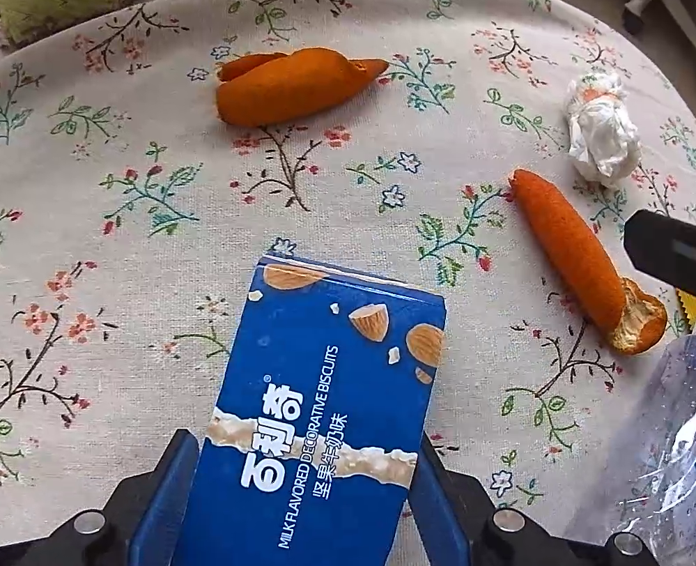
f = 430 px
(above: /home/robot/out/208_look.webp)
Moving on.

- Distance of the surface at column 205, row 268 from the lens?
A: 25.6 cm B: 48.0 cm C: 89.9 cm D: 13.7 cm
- D: 13.7 cm
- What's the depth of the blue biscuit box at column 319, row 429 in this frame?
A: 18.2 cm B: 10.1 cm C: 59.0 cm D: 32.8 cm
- B: 10.1 cm
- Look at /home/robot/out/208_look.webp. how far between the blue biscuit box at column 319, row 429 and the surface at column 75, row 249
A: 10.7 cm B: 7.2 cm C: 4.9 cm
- A: 10.7 cm
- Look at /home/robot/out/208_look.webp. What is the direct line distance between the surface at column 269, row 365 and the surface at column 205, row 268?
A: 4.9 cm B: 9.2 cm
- A: 4.9 cm
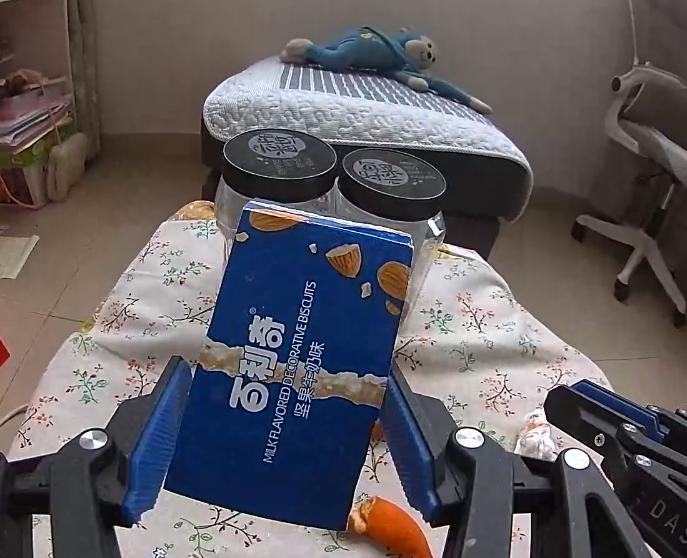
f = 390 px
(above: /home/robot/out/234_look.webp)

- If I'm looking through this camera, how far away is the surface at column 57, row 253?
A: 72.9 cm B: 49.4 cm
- A: 72.9 cm
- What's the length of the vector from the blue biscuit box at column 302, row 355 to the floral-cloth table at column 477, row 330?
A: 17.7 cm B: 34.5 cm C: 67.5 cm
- B: 34.5 cm
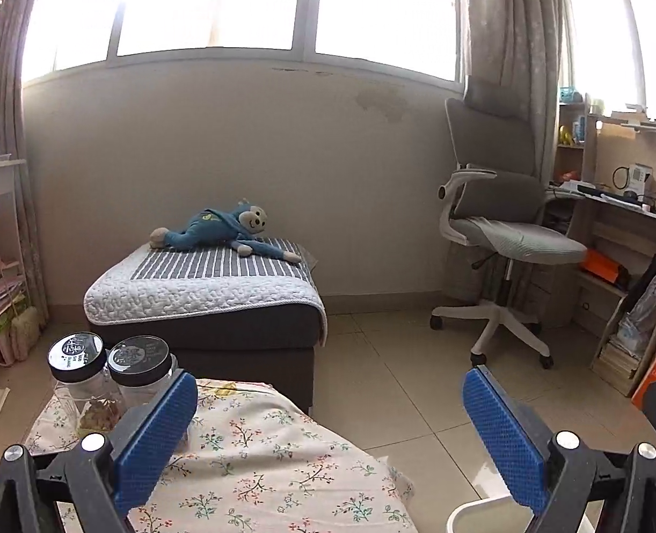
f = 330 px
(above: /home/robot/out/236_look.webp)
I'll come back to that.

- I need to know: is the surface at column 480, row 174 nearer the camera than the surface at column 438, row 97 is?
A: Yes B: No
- A: Yes
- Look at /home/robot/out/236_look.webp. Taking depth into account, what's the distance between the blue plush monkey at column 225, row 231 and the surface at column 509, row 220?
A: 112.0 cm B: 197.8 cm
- A: 112.0 cm
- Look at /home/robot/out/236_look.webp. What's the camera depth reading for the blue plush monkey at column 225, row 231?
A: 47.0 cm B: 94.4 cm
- B: 94.4 cm
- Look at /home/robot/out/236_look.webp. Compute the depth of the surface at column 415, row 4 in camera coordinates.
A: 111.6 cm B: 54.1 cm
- A: 111.6 cm
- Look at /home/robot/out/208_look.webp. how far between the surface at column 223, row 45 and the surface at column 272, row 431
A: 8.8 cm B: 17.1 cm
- B: 17.1 cm
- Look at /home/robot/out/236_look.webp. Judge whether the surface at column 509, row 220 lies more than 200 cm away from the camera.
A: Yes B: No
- B: No
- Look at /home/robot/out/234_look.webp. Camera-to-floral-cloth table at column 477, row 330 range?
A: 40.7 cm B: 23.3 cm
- A: 40.7 cm
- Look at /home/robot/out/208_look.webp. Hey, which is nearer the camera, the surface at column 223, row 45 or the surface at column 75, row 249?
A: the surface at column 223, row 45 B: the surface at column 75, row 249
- B: the surface at column 75, row 249
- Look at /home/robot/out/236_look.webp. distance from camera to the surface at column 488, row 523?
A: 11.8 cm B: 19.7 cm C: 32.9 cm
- C: 32.9 cm
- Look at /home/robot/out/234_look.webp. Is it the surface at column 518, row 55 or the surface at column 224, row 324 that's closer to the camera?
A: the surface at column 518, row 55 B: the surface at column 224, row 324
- B: the surface at column 224, row 324
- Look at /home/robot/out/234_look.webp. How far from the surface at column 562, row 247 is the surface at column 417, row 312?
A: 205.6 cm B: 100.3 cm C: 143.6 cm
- B: 100.3 cm
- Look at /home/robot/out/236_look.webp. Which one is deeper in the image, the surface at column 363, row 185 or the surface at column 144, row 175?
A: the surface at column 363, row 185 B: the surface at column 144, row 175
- A: the surface at column 363, row 185
